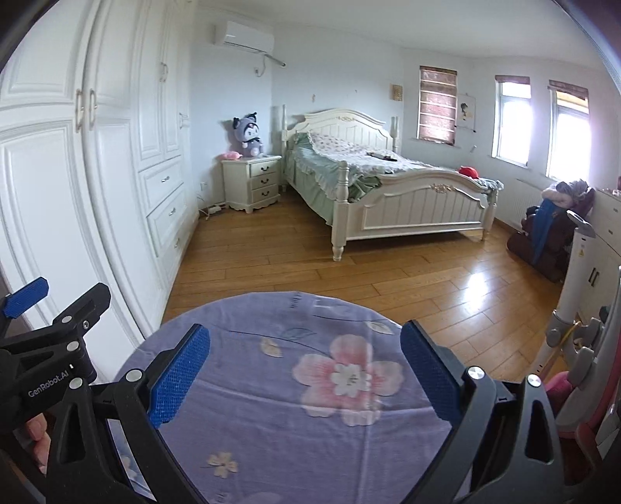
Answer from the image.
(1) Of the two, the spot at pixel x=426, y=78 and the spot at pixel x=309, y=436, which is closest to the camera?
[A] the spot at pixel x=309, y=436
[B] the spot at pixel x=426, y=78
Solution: A
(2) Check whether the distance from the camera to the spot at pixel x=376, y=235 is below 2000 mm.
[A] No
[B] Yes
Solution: B
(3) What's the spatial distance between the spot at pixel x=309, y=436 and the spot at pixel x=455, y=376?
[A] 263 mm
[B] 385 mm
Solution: A
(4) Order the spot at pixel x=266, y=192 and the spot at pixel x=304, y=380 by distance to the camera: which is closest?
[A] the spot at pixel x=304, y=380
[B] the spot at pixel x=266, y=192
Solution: A
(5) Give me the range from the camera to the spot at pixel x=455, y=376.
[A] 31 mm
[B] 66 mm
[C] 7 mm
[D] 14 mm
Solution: B
